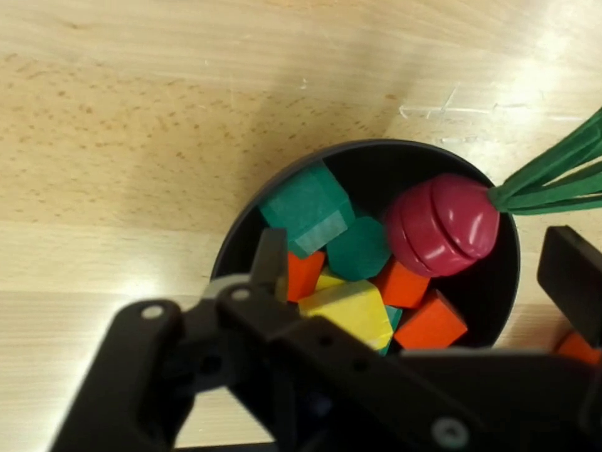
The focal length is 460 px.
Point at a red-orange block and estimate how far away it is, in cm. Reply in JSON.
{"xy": [431, 323], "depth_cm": 27.8}
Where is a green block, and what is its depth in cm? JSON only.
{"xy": [307, 203], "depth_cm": 21.1}
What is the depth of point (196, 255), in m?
0.278
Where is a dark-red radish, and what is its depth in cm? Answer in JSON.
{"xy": [443, 223], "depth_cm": 22.1}
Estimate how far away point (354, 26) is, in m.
0.252
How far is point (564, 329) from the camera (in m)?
0.377
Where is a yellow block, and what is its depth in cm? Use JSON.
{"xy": [348, 311], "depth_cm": 23.8}
